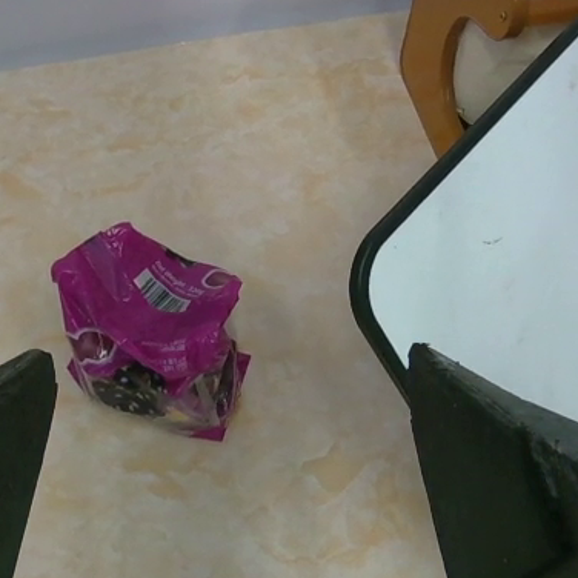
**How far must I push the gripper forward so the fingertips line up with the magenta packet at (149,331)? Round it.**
That'd be 0.13 m.

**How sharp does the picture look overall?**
Slightly soft and grainy

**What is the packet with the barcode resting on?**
A beige, marbled surface

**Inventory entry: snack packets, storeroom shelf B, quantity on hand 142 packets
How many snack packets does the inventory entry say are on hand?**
The inventory entry lists 142 packets on hand.

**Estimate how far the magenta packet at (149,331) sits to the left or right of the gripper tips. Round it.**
From here, 0.05 m left.

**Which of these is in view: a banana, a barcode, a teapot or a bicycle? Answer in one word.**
Barcode

